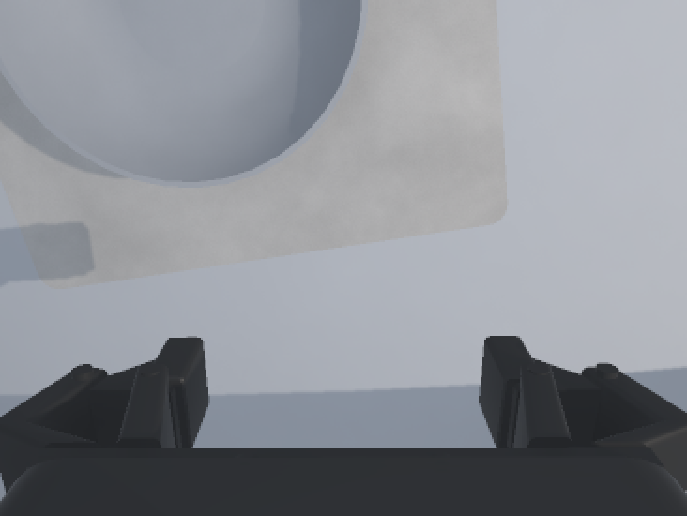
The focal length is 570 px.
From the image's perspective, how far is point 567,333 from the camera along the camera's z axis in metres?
0.369

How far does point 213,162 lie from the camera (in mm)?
297

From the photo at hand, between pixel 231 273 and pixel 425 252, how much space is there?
0.393 feet

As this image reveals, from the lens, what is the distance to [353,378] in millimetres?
382

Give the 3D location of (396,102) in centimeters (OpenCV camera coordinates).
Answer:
(3.0, -8.6, 31.7)

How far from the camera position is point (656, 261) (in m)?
0.350

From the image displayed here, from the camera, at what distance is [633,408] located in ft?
0.380

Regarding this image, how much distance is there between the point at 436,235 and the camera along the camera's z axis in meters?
0.345

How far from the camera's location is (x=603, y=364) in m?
0.127

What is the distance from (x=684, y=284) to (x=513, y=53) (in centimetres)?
18.0

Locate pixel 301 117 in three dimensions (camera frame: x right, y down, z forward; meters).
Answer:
(-0.021, -0.070, 0.288)

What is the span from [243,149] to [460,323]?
0.575ft

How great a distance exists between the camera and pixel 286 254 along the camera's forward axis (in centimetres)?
35.0
